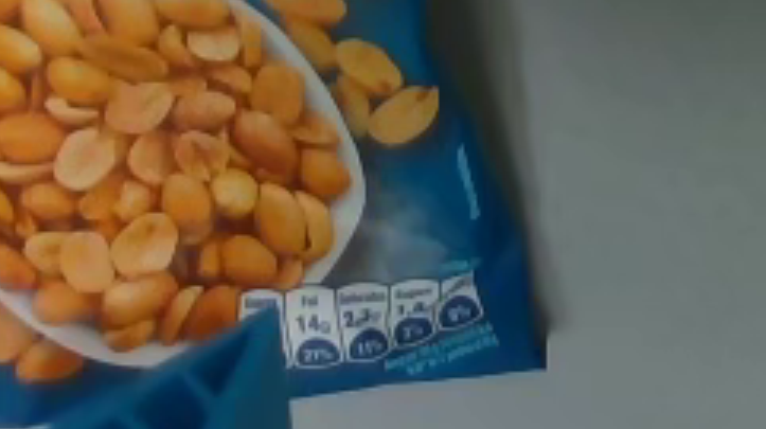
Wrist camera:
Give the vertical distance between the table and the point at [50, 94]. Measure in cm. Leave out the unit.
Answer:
2.9
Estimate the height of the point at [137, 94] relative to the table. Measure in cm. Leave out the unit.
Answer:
2.9
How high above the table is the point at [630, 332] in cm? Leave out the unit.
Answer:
0.0
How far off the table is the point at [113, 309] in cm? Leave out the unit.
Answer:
2.4
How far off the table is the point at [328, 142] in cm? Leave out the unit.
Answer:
2.8
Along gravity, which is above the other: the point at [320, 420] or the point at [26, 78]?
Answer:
point at [26, 78]
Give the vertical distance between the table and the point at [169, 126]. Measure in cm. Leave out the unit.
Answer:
2.8
